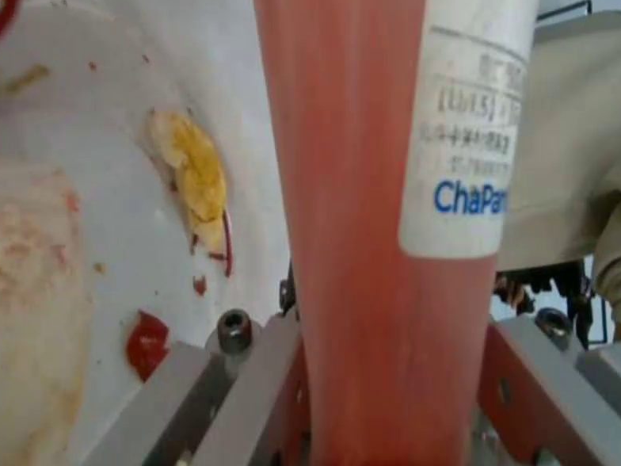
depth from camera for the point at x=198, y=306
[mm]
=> Around 240 millimetres.
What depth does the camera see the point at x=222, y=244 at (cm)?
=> Close to 25.1 centimetres.
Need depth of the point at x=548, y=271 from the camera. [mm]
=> Close to 762 millimetres.
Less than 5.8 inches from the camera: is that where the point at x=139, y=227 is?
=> No.
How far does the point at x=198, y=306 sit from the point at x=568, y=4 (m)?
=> 2.153 metres or so.
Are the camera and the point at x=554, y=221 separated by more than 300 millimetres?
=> Yes.
